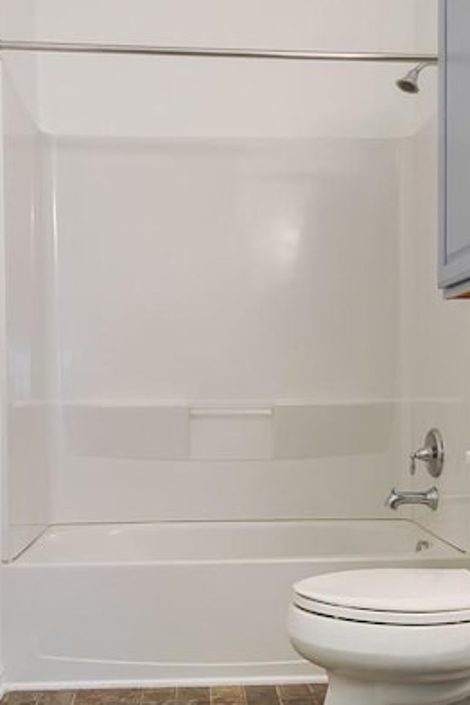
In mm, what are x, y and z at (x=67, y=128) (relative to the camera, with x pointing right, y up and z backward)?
(-638, 842, -3331)

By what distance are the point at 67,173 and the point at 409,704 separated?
2318 millimetres

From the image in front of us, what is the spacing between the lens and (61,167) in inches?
131

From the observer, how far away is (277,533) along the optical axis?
316 centimetres

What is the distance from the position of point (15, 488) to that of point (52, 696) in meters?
0.62

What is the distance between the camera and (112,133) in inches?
132

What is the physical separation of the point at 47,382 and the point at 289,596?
126 centimetres

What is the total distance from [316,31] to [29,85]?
1.11 m

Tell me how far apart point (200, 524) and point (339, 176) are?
1.45 m

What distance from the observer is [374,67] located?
11.2 ft

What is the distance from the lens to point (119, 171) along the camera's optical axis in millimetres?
3352

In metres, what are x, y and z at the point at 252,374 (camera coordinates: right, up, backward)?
(0.06, -0.09, -3.38)

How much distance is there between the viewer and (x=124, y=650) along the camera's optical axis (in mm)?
2517

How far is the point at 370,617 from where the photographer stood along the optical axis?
1757mm

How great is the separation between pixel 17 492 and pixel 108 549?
624mm

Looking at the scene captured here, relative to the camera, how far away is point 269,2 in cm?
336

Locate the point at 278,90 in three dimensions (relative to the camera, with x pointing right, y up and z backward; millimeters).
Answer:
(167, 1004, -3421)

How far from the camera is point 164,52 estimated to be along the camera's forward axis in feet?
8.78
